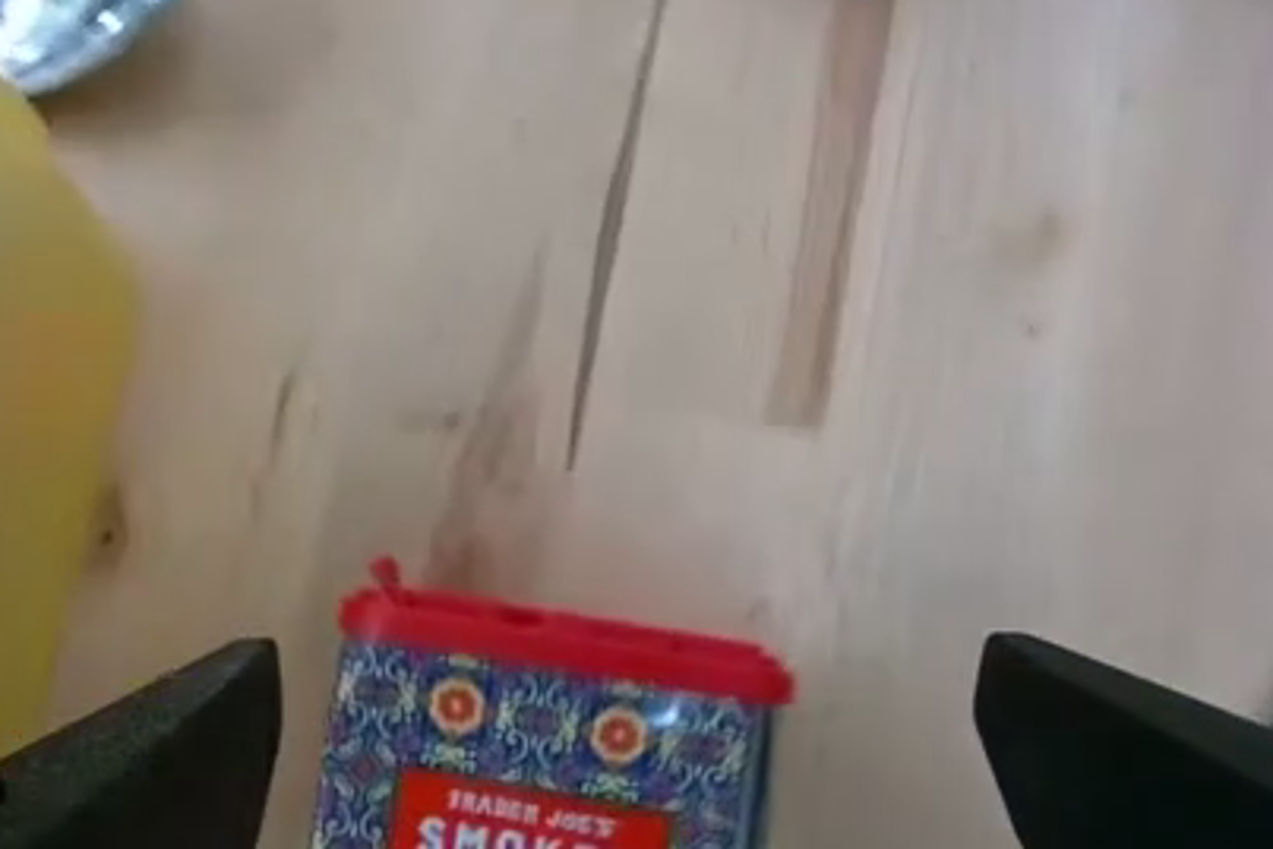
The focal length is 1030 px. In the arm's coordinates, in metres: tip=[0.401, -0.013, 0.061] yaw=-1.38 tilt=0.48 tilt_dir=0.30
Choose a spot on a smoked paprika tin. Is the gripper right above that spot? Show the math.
Smoked paprika tin: pixel (522, 841)
Going straight down, the gripper lands at: (624, 666)
Gap right in the image ~ -0.014 m
Gap up in the image ~ -0.023 m
Image right, in the arm's axes = (cos(yaw), sin(yaw)) = (cos(-1.38), sin(-1.38)) = (0.190, -0.982)
Image up, in the arm's axes = (-sin(yaw), cos(yaw)) = (0.982, 0.190)
Move = gap right * image right + gap up * image up = -0.014 * (0.190, -0.982) + (-0.023) * (0.982, 0.190) = (-0.025, 0.009) m
Target = tip + move = (0.401, -0.013) + (-0.025, 0.009) = (0.376, -0.004) m
Length of the move = sqrt((-0.025)**2 + 0.009**2) = 0.027 m
Lined up (within 0.02 m)? 0.027 >= 0.02, so no
